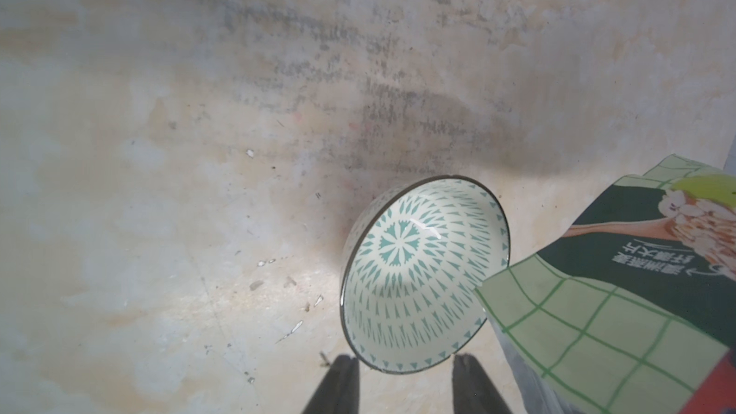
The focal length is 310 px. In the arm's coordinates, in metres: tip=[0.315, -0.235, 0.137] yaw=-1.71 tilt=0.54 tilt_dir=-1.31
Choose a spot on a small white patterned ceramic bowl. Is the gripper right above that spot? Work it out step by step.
Small white patterned ceramic bowl: pixel (428, 243)
Going straight down, the gripper lands at: (302, 223)
Offset right in the picture ≈ 0.088 m
Offset up in the picture ≈ -0.027 m
Picture right, in the arm's axes = (cos(yaw), sin(yaw)) = (cos(-1.71), sin(-1.71)) = (-0.139, -0.990)
Picture up, in the arm's axes = (-sin(yaw), cos(yaw)) = (0.990, -0.139)
Move = offset right * picture right + offset up * picture up = 0.088 * (-0.139, -0.990) + (-0.027) * (0.990, -0.139) = (-0.039, -0.083) m
New position = tip + move = (0.315, -0.235) + (-0.039, -0.083) = (0.276, -0.318) m
Distance to move = sqrt((-0.039)^2 + (-0.083)^2) = 0.092 m
Lined up (within 0.02 m)? 0.092 >= 0.02, so no
